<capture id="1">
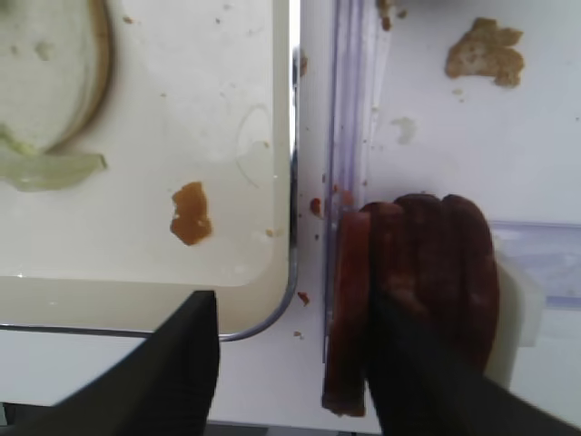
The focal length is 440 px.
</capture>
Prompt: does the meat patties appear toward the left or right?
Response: right

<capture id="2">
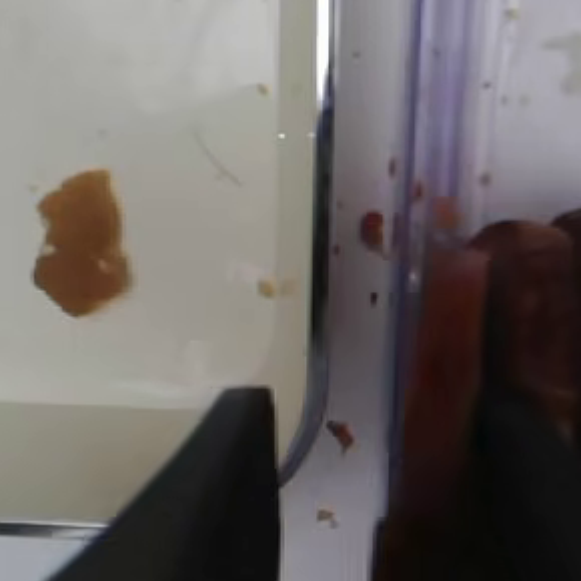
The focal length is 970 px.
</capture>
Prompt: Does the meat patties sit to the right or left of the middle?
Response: right

